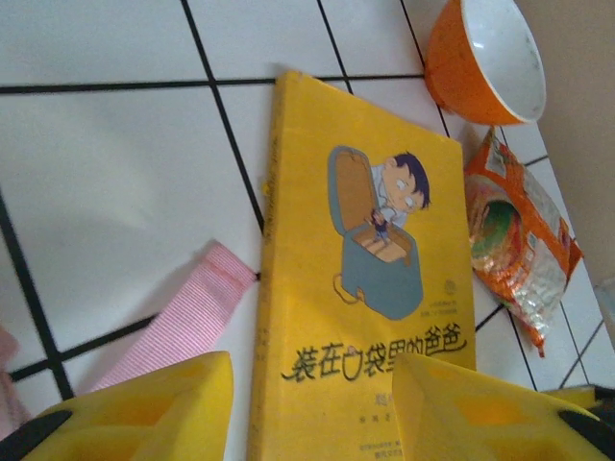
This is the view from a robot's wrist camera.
If you spun the picture half a turn, which of the pink strap at (183, 322) or the snack packet at (519, 240) would sit lower in the frame? -> the snack packet
Rebuilding this photo as paper cutout layers, should the pink strap at (183, 322) be placed in front of the snack packet at (519, 240)? -> yes
If the snack packet at (519, 240) is the target, is a leftward correction in the camera view the wrong move? -> yes
Tapping the book at (370, 288) on its left side as the camera sees it: will that move the book at (370, 288) away from the snack packet at (519, 240)? -> no
By the rule that equal-sized things look smaller with distance, which of two equal-sized objects at these positions would seem smallest, the snack packet at (519, 240) or the pink strap at (183, 322)? -> the snack packet
Which way should a wrist camera swing, right or left, to re-center its view from the book at (370, 288) to the pink strap at (183, 322)? -> left
